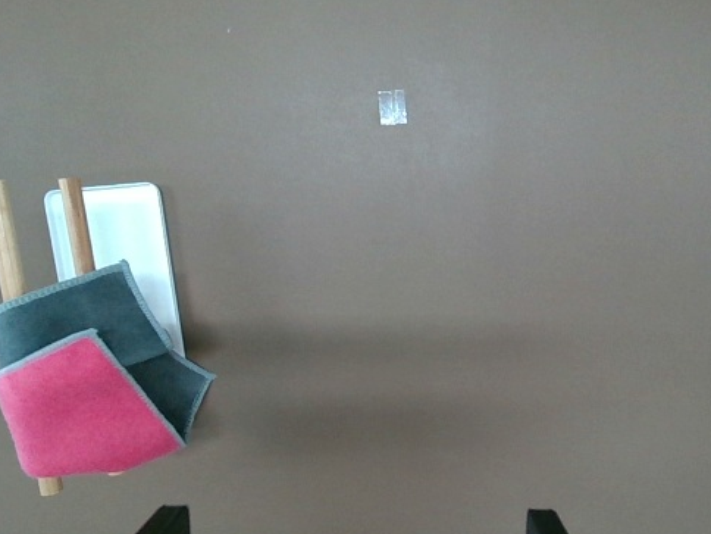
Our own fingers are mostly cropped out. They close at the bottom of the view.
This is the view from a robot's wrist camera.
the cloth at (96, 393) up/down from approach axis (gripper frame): Down by 0.03 metres.
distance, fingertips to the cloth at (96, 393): 0.34 metres.
